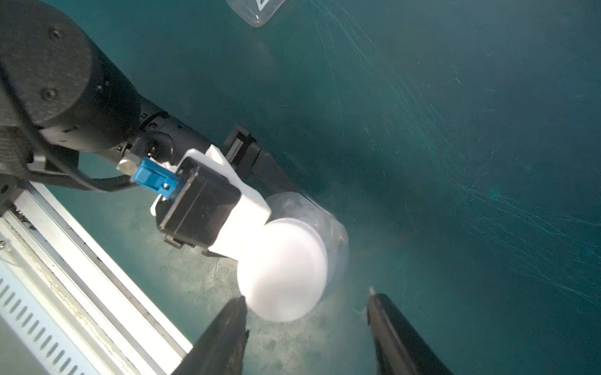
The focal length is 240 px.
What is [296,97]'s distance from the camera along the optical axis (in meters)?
0.281

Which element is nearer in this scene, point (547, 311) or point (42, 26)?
point (42, 26)

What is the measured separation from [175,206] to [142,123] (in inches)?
4.24

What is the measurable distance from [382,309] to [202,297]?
0.246 metres

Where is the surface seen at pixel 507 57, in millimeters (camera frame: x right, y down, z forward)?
(243, -142, 269)

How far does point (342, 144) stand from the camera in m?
0.275

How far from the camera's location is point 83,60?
11.8cm

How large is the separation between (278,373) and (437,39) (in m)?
0.398

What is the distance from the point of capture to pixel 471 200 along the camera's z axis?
26.2 cm

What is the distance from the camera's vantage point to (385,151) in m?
0.271

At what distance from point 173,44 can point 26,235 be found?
0.277 m

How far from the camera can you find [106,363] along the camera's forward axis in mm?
274

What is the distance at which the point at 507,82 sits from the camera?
267 millimetres

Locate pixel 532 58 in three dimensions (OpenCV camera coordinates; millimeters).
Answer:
(271, -140, 267)

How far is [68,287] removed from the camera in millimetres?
283

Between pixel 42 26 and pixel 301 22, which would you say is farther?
pixel 301 22

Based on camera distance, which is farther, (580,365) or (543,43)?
(543,43)
